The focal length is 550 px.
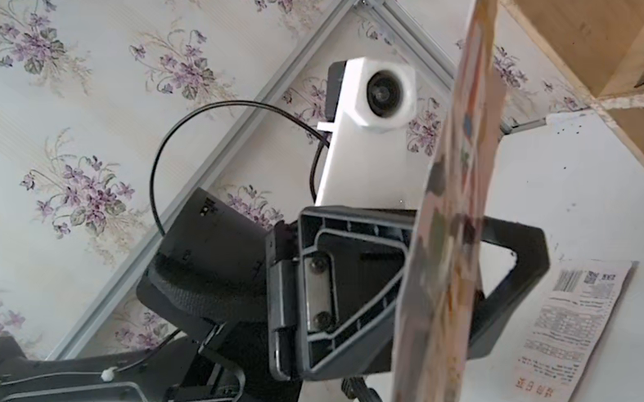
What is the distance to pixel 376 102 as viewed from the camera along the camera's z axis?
0.915ft

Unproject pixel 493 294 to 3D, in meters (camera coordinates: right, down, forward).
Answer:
(0.077, 0.038, 0.243)

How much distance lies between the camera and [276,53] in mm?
938

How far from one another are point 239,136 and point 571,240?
512mm

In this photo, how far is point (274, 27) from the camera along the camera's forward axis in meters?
0.938

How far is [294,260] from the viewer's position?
0.306 m

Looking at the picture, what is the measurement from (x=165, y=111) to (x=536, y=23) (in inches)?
24.65

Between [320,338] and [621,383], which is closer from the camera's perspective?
[320,338]

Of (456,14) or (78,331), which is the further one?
(456,14)

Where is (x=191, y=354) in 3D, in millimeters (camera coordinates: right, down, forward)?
(-82, 91, 376)

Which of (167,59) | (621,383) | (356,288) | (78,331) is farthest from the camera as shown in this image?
(167,59)

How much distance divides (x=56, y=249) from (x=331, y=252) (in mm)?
686

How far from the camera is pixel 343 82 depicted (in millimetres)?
288

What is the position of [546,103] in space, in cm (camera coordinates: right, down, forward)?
(40.1, -16.3, 93.1)

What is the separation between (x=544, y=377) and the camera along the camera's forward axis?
0.583 metres

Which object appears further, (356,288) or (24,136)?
(24,136)

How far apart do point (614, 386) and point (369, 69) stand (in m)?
0.408

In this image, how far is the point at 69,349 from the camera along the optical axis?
2.653ft

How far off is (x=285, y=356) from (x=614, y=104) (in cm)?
30.1

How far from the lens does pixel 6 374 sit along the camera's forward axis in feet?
1.398

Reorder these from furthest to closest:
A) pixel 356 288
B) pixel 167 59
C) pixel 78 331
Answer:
1. pixel 167 59
2. pixel 78 331
3. pixel 356 288

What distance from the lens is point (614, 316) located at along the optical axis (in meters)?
0.554
